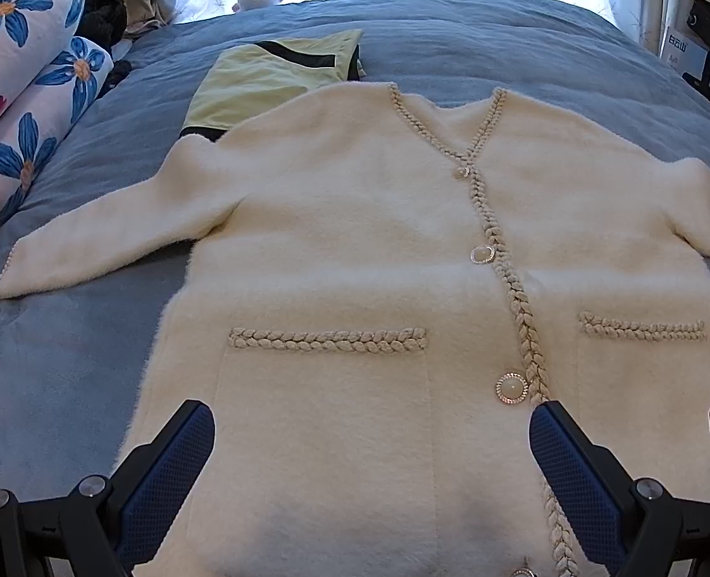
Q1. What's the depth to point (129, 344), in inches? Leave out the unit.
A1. 11.8

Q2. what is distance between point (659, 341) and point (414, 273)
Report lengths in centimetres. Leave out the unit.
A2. 19.5

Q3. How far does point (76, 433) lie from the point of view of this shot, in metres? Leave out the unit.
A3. 0.244

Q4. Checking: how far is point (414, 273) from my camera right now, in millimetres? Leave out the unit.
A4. 281

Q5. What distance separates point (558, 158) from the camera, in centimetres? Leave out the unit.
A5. 37.7

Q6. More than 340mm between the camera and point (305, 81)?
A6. yes

